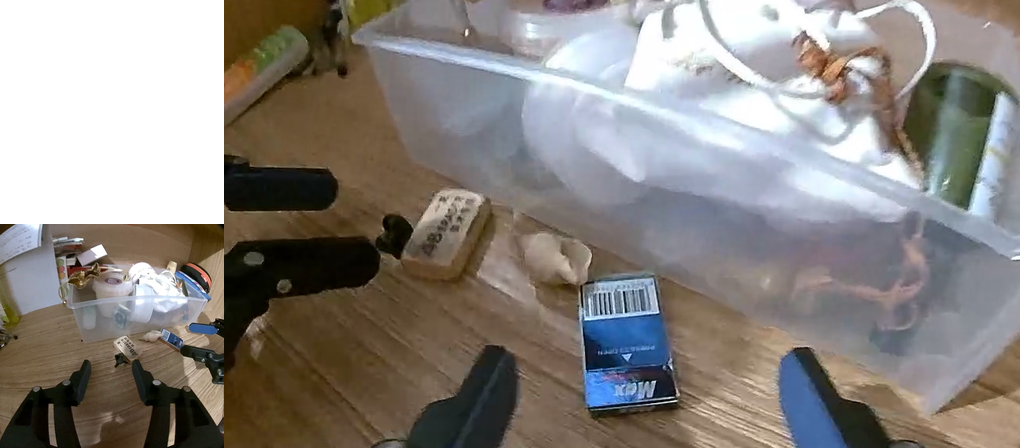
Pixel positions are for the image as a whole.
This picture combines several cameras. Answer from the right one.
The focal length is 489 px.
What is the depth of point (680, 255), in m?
0.156
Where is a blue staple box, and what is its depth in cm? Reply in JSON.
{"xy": [628, 341], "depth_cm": 14.8}
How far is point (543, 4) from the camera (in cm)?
18.8
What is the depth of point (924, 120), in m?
0.132
